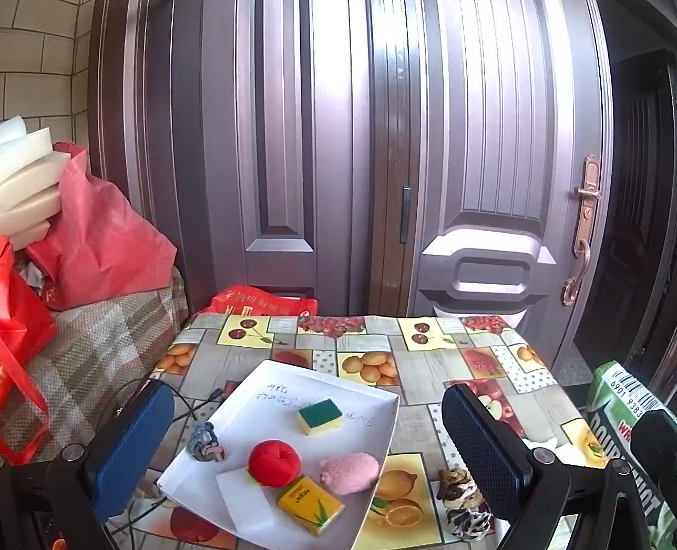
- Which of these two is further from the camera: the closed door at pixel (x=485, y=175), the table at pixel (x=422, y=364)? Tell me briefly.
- It's the closed door.
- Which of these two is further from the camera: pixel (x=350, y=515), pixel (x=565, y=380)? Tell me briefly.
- It's pixel (x=565, y=380).
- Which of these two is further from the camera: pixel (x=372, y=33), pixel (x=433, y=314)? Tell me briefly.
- It's pixel (x=433, y=314).
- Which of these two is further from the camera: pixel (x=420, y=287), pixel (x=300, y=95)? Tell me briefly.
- It's pixel (x=420, y=287).
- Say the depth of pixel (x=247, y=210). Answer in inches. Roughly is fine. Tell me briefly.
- 34 in or so.
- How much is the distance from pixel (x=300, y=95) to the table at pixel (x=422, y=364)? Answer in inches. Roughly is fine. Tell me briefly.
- Approximately 27 in.
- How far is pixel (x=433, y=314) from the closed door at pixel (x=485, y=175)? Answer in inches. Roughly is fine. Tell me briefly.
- Looks like 19 in.
